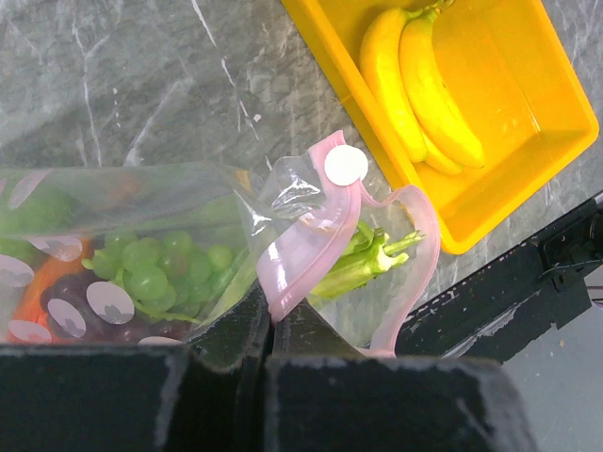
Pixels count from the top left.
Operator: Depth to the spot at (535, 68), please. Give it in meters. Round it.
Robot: 0.46 meters.
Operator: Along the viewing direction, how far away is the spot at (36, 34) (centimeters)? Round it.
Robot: 34 centimeters.
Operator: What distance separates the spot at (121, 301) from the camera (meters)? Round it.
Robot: 0.31 meters.
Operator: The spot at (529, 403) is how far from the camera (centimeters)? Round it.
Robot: 50 centimeters.
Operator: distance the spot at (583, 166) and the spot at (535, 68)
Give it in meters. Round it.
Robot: 0.16 meters.
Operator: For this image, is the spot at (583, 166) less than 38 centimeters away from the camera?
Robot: No.
